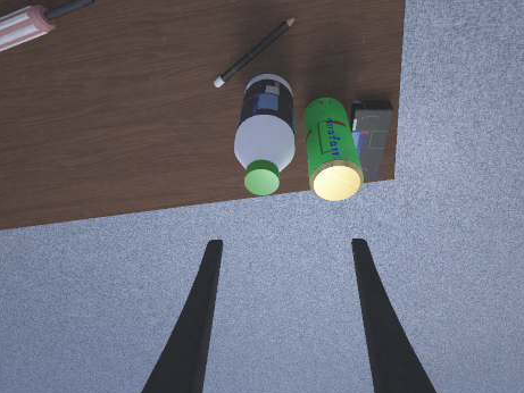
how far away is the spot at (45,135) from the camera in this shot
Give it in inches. Roughly 17.8 in from the viewpoint.
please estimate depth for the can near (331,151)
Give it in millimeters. Estimated at 300 mm.
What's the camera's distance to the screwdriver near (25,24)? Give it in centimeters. Estimated at 32.8 cm.
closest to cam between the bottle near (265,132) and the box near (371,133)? The bottle sits closer.
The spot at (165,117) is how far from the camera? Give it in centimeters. It's 41.9 cm away.
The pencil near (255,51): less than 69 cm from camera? yes
